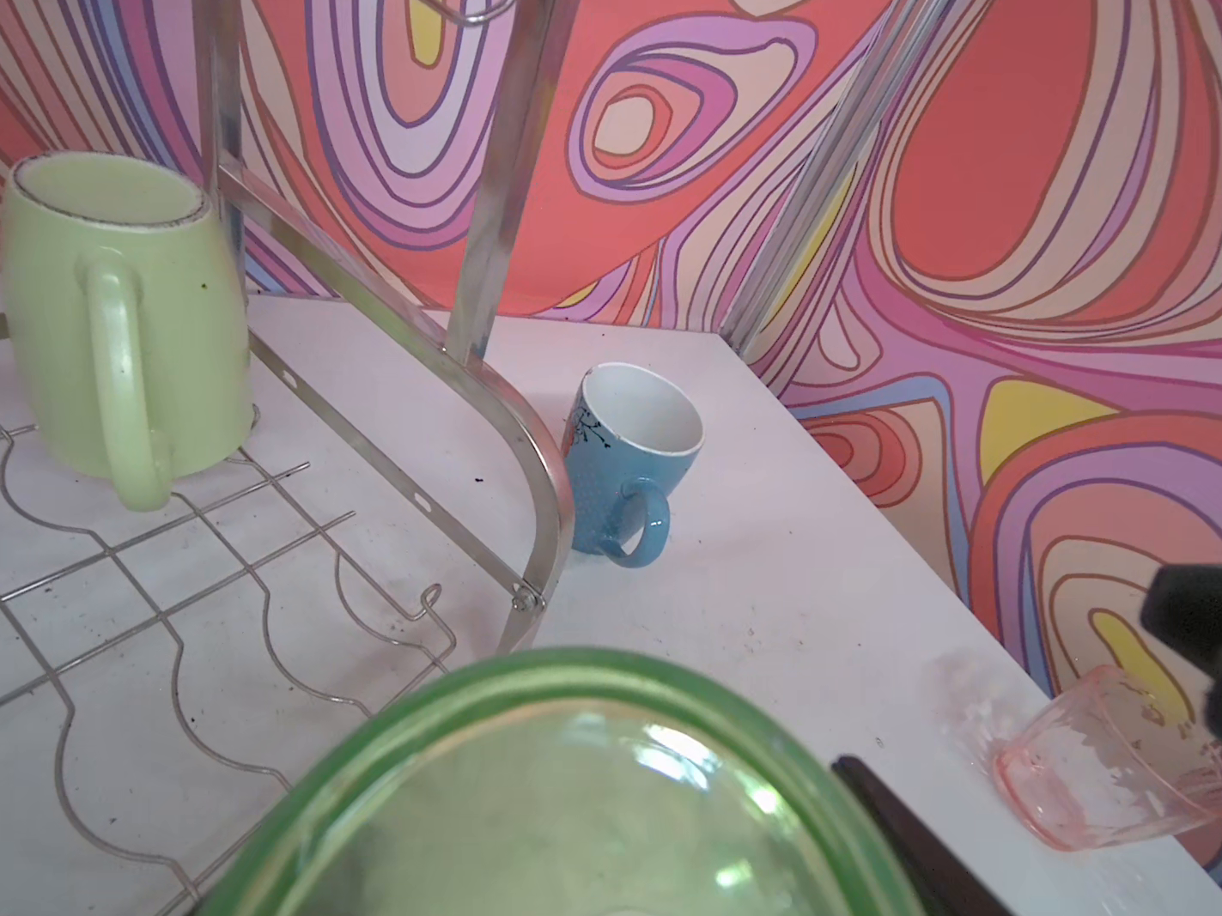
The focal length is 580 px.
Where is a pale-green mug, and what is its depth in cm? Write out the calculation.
Pixel: (124, 320)
Edges: (114, 155), (138, 509)
Apparent size = √((138 - 114)² + (509 - 155)²) = 355 px
Real size ≈ 12.6 cm
Depth = focal length × real size / apparent size = 580 × 12.6 / 355 = 20.6 cm
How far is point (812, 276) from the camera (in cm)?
70.8
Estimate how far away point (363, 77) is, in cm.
43.4
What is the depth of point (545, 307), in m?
0.638
